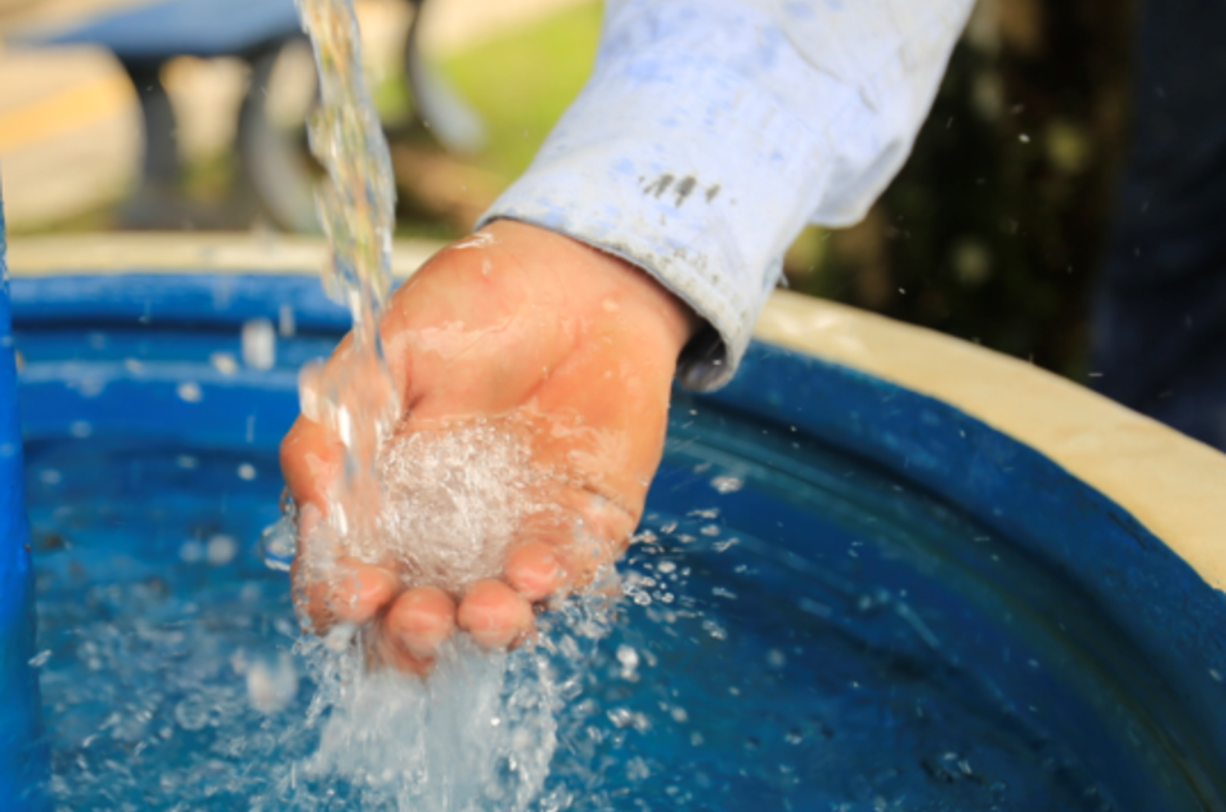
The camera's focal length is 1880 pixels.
What depth would a depth sensor at the camera report for the shirt cuff (m)? 0.613 m
What's the depth of point (x=970, y=625) in this frame (m)? 0.631 m
Distance of the shirt cuff located at (x=681, y=189) relative to point (x=970, y=625) (m)? 0.175 m
Estimate the distance from the camera to point (x=662, y=138). (in m) 0.620 m
I need to know: is point (x=800, y=423) over 0.28 m from the camera? (Y/N) Y
Find the real distance, not the image one, between point (x=662, y=138) and point (x=800, y=423). (in m) 0.135 m
